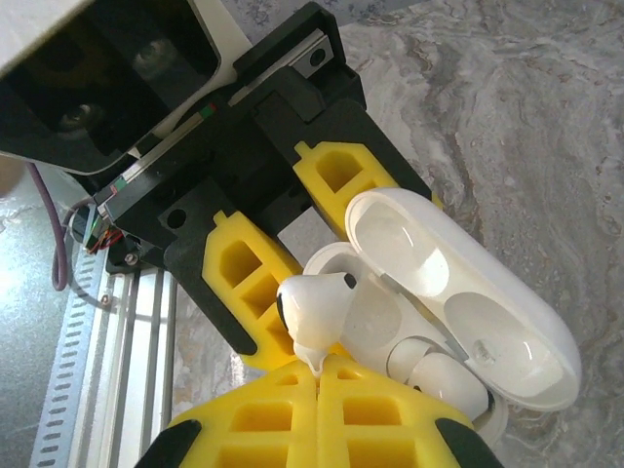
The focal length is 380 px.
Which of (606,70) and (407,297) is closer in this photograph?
(407,297)

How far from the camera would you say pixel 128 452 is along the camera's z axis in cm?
33.3

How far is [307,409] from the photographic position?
67 mm

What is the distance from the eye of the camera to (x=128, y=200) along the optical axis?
0.111 metres

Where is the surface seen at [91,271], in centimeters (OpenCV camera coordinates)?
(-26.3, 4.5, 44.6)

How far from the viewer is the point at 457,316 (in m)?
0.079

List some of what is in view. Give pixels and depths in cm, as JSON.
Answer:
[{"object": "loose earbud", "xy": [317, 307], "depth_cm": 7.7}]

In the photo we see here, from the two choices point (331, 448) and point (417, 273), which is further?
point (417, 273)

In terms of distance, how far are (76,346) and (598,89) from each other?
0.632 meters

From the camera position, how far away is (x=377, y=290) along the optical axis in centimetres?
9.0

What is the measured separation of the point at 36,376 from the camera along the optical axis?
39.2 centimetres

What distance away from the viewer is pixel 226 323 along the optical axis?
0.100 meters

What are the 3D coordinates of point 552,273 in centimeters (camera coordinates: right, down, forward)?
(20.8, 3.5, 32.9)

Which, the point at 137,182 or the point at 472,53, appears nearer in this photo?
the point at 137,182

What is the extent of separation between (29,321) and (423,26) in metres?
0.634

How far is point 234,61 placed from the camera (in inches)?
4.42

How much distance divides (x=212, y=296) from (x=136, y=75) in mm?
56

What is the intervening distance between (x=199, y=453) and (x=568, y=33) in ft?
1.982
